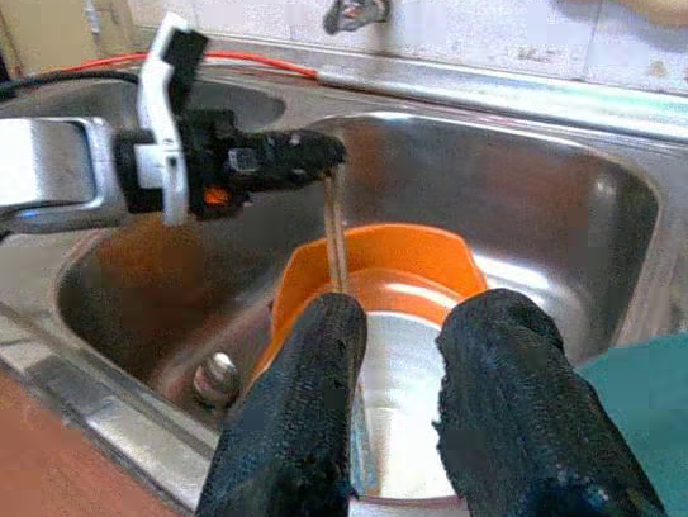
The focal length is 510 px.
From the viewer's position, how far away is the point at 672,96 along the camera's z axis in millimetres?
434

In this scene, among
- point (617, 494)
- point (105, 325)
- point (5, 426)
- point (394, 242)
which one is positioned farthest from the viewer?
point (394, 242)

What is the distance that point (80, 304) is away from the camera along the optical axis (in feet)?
1.147

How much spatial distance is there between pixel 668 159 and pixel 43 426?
1.483ft

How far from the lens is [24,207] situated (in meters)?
0.256

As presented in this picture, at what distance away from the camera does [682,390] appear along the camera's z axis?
19.0 cm

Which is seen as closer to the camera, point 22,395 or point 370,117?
point 22,395

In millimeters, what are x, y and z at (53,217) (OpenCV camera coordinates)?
(-148, -21, 266)

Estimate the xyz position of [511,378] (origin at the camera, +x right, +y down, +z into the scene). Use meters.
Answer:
(0.023, 0.017, 0.070)

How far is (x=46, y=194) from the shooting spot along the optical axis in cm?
25.7

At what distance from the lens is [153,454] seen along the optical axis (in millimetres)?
219

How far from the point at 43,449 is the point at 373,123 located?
40.0 cm

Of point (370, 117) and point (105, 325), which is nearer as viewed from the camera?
point (105, 325)

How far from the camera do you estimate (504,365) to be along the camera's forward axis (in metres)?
0.073

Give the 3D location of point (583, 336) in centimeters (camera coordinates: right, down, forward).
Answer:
(19.8, 6.5, 41.2)

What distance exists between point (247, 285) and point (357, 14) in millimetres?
305

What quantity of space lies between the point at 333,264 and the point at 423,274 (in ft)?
0.412

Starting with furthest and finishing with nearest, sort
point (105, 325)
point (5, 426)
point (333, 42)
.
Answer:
point (333, 42) > point (105, 325) > point (5, 426)

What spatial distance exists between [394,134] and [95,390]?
0.369 metres

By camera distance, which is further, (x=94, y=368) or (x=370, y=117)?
(x=370, y=117)

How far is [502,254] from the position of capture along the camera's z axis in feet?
1.604

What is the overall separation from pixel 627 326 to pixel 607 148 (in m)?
0.214

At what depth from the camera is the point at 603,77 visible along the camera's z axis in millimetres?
469
